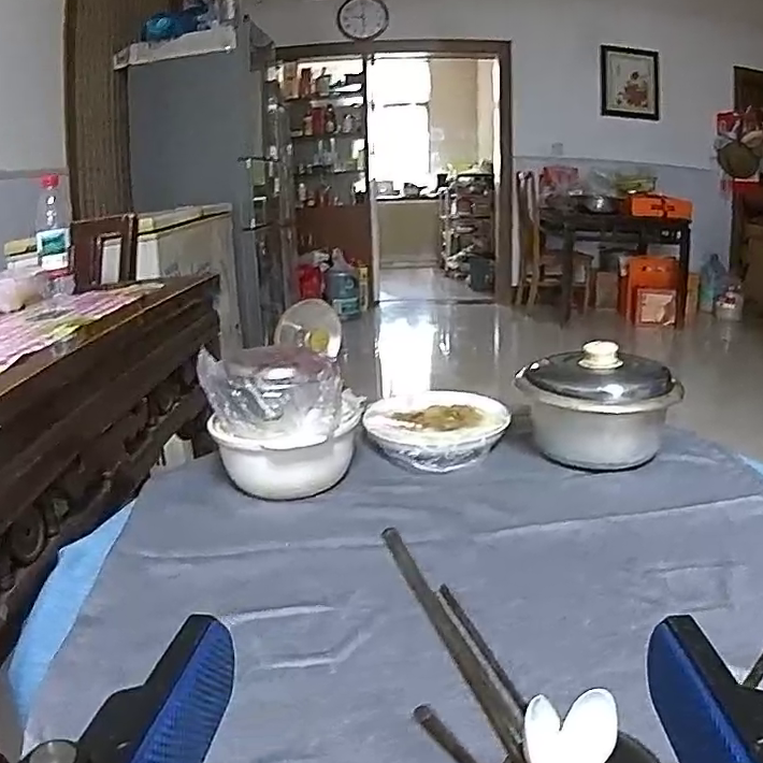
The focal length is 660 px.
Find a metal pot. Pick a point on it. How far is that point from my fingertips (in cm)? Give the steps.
Where the fingertips would meet: pixel (434, 622), depth ~ 13.1 cm
Metal pot: pixel (600, 404), depth ~ 76.2 cm
Ahead = object depth - fingertip depth = 76.2 - 13.1 = 63.1 cm
Right of the fingertips ~ 19.4 cm
Down from the fingertips ~ -8.9 cm
Straight-line distance = sqrt(ahead**2 + right**2 + down**2) = sqrt(63.1**2 + 19.4**2 + (-8.9)**2) = 66.6 cm
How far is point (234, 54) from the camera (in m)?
2.61
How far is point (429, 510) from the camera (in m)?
0.72
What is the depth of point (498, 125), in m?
4.47
